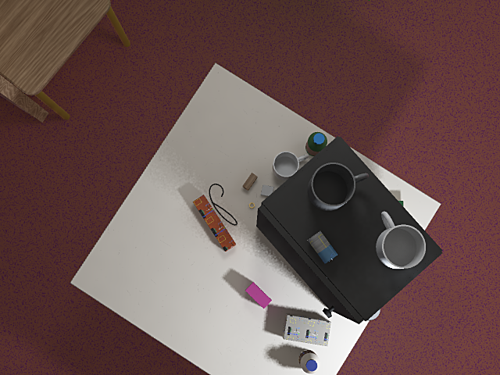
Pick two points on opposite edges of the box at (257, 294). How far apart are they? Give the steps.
Actual size ≈ 7.2 cm
Endpoints: (249, 285), (267, 304)
Size in the image = √((267 − 249)² + (304 − 285)²) = 26 px
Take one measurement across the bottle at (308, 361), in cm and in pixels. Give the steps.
Actual size ≈ 5.3 cm
Endpoints: (300, 366), (318, 357)
Size in the image = √((318 − 300)² + (366 − 357)²) = 20 px
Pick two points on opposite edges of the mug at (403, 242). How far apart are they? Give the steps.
Actual size ≈ 9.4 cm
Endpoints: (378, 238), (425, 246)
Size in the image = √((425 − 378)² + (246 − 238)²) = 48 px
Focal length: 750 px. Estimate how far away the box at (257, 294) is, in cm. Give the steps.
Depth = focal length × actual size / size in the image = 750 × 7.2 / 26 = 207.7 cm
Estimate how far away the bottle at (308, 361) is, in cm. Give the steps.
Depth = focal length × actual size / size in the image = 750 × 5.3 / 20 = 198.8 cm
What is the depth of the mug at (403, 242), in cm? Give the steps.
Depth = focal length × actual size / size in the image = 750 × 9.4 / 48 = 146.9 cm
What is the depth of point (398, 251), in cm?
156.7
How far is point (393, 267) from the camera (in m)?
1.539
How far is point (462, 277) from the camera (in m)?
2.911
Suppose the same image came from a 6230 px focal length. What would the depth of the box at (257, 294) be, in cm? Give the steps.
Depth = focal length × actual size / size in the image = 6230 × 7.2 / 26 = 1725.2 cm
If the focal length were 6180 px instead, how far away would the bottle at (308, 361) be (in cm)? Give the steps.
Depth = focal length × actual size / size in the image = 6180 × 5.3 / 20 = 1637.7 cm
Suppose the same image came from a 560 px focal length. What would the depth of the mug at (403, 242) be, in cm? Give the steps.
Depth = focal length × actual size / size in the image = 560 × 9.4 / 48 = 109.7 cm
